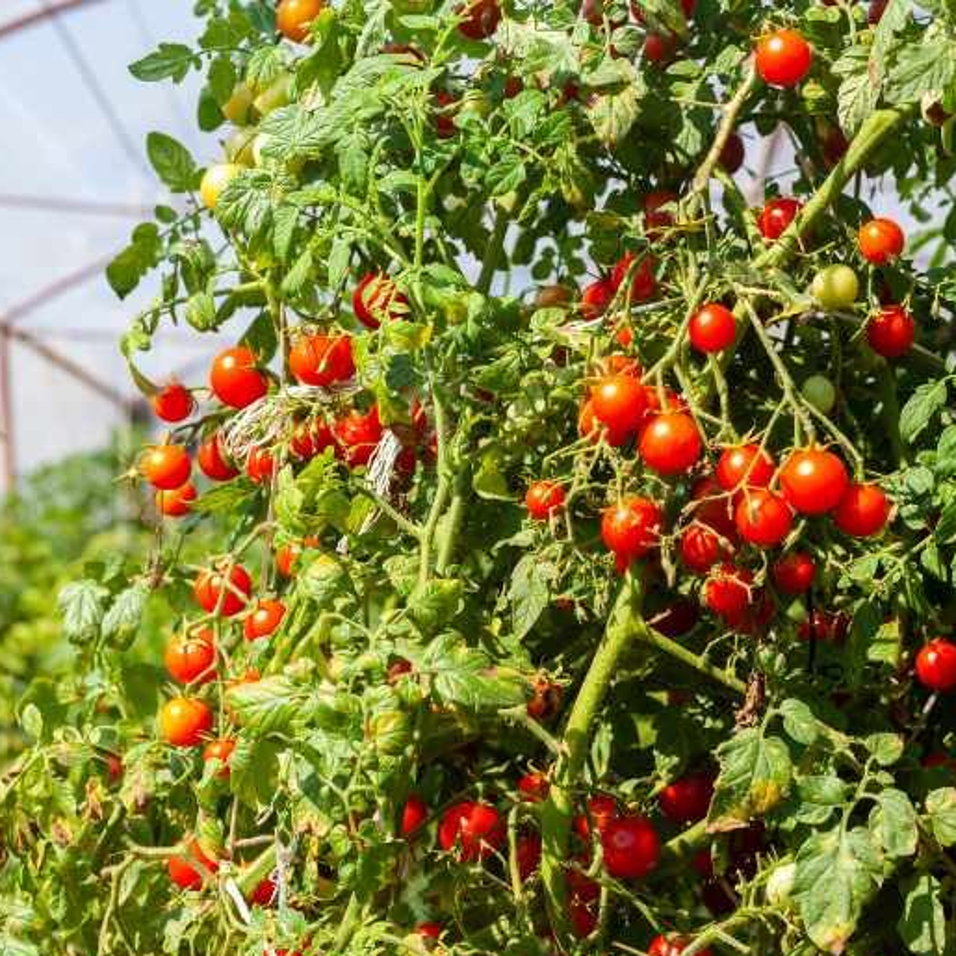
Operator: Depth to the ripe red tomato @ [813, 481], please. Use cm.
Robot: 100.7 cm
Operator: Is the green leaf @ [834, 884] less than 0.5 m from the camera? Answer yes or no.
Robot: No
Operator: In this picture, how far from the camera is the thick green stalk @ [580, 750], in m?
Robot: 1.080 m
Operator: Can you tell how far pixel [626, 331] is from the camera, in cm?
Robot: 106.2 cm
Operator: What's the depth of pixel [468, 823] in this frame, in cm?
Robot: 111.9 cm
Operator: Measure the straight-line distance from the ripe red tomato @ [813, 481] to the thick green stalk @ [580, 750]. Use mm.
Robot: 172 mm
